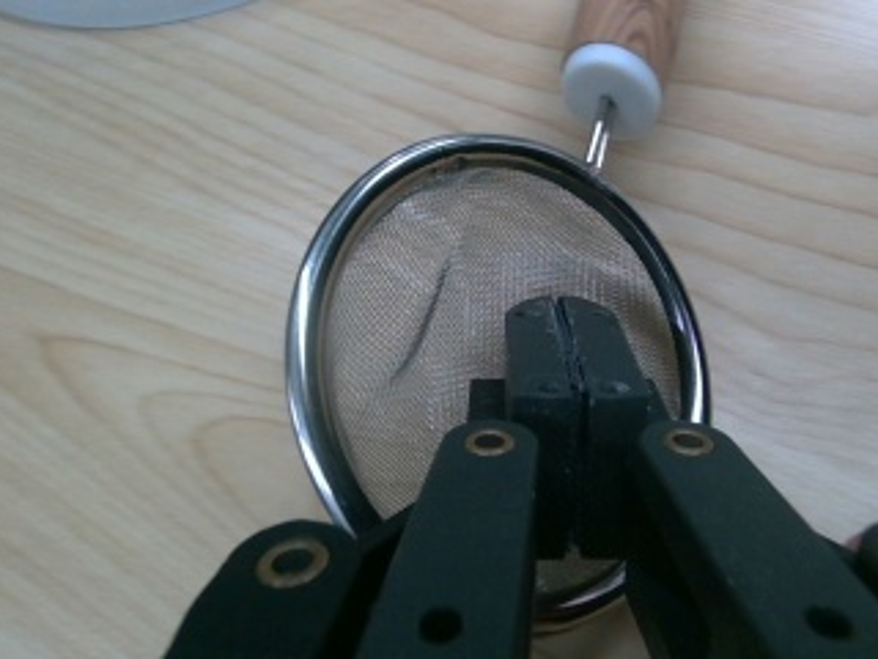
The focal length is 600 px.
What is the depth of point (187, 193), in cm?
13.9
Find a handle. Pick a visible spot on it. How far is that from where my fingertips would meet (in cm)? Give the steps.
Where the fingertips would meet: at (567, 364), depth: about 11.2 cm
Handle: at (624, 34), depth: about 11.2 cm
Forward = object depth - fingertip depth = 11.2 - 11.2 = 0.0 cm
Right of the fingertips: about 1.1 cm
Down from the fingertips: about -6.2 cm
Straight-line distance = sqrt(forward^2 + right^2 + down^2) = sqrt(0.0^2 + 1.1^2 + (-6.2)^2) = 6.3 cm
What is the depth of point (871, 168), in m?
0.119
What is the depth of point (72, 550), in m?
0.115
